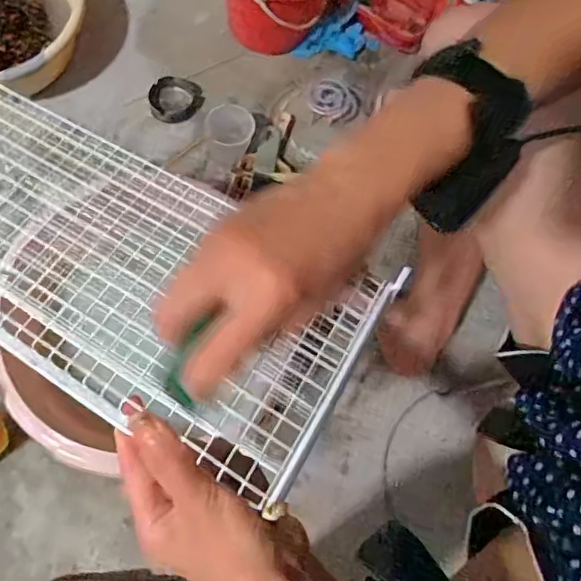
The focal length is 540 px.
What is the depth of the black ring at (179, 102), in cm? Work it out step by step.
Opposite edges: (147, 98), (204, 98)
Physical size ~ 10.1 cm
Apparent size = 204 - 147 = 57 px
Depth = focal length * physical size / apparent size = 540 * 10.1 / 57 = 95.7 cm
